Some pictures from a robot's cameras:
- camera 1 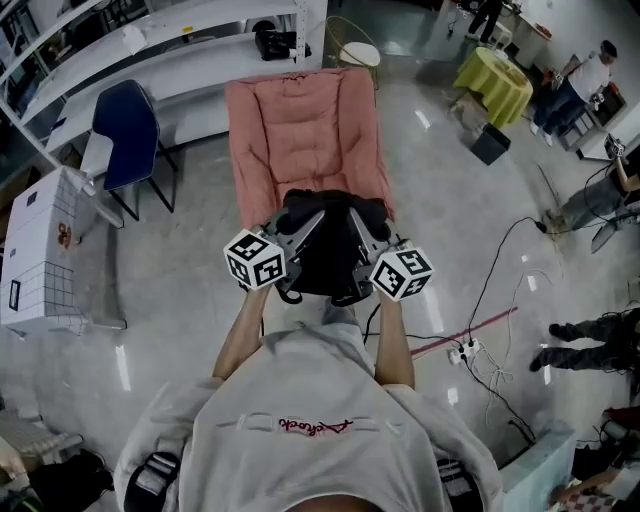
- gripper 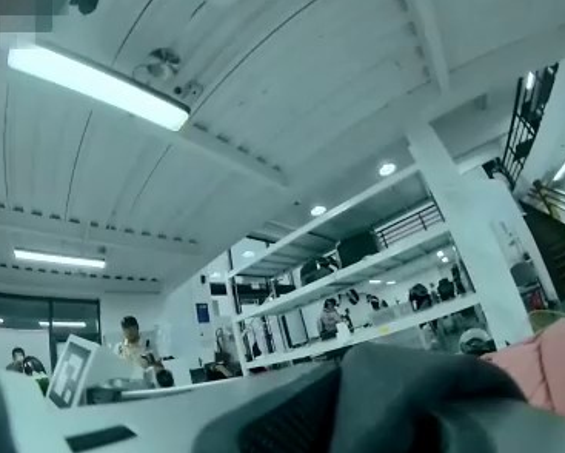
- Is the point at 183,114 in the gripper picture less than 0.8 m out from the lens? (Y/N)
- N
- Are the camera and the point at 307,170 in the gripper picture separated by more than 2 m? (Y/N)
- Y
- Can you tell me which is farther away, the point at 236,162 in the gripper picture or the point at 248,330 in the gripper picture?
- The point at 248,330 in the gripper picture.
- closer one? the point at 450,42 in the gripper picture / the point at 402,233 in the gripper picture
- The point at 450,42 in the gripper picture, I think.
